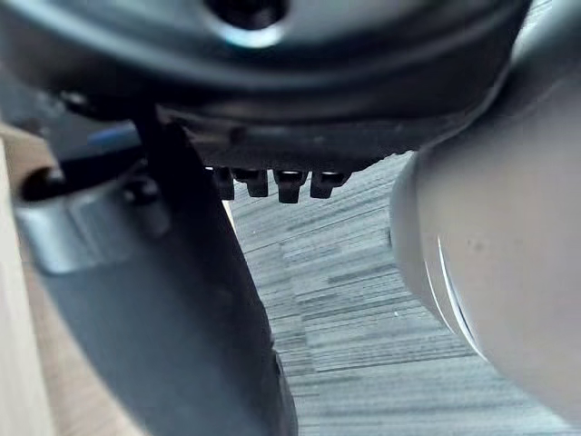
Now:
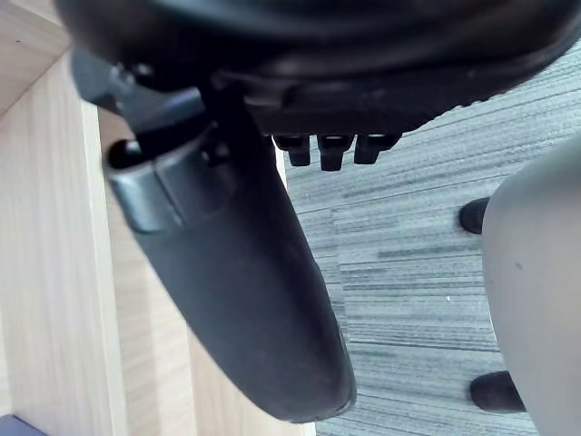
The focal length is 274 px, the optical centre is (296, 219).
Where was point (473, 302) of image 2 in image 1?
[418, 313]
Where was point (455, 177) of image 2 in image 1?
[380, 201]
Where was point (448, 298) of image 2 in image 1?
[395, 313]
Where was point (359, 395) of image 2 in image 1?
[334, 426]
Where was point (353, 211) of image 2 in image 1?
[299, 242]
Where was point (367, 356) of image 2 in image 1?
[335, 383]
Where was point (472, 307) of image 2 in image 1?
[418, 318]
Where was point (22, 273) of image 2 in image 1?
out of view
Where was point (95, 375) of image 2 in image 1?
out of view
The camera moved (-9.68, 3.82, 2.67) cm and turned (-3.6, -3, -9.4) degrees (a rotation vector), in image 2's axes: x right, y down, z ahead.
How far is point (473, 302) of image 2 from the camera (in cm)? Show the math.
Match in image 1: (418, 313)
Lens distortion: small
With the camera's turn undone = (418, 313) rotated by (3.6, 3, 9.4) degrees = (417, 316)
Disparity in x = 417 - 473 = -56 px
Pixels from centre = 417 - 296 = 121 px
Depth = (focal length · move right - pixels from centre · move ahead) / disparity = (274 · (-9.68) - 121 · 2.67) / (-56) = (-2652.32 - 323.07) / (-56) = -2975.39 / (-56) = 53.1 cm
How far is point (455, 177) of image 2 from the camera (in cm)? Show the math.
Match in image 1: (380, 201)
Lens distortion: small
With the camera's turn undone = (380, 201) rotated by (3.6, 3, 9.4) degrees = (400, 199)
Disparity in x = 400 - 455 = -55 px
Pixels from centre = 400 - 296 = 104 px
Depth = (focal length · move right - pixels from centre · move ahead) / disparity = (274 · (-9.68) - 104 · 2.67) / (-55) = (-2652.32 - 277.68) / (-55) = -2930 / (-55) = 53.3 cm
